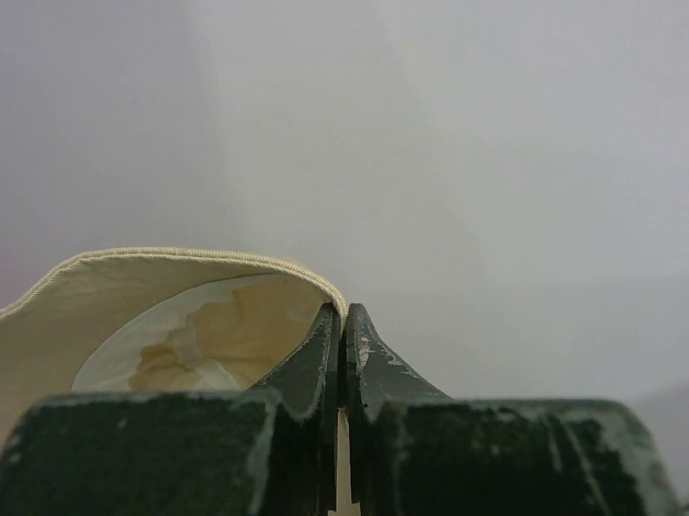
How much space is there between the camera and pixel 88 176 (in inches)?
17.74

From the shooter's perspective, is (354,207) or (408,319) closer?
(354,207)

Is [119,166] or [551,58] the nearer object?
[551,58]

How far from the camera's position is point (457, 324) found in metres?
0.50

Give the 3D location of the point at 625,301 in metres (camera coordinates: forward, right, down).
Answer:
(0.483, 0.324, 0.050)

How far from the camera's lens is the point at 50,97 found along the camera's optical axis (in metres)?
0.42

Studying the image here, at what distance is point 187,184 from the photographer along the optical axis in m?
0.45

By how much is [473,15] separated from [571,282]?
0.979 feet

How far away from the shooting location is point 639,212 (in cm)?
43.1

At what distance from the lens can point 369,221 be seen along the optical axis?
45.0cm

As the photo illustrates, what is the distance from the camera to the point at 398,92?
0.39 meters

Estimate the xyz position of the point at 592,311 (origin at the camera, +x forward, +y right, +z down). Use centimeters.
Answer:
(49.1, 29.0, 6.2)

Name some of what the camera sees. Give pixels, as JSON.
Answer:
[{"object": "cream brim", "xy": [115, 283]}]

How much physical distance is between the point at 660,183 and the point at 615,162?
0.06m

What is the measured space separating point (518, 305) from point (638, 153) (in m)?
0.20

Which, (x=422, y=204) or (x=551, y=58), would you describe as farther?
(x=422, y=204)

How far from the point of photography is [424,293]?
0.48 meters

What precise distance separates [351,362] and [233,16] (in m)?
0.38
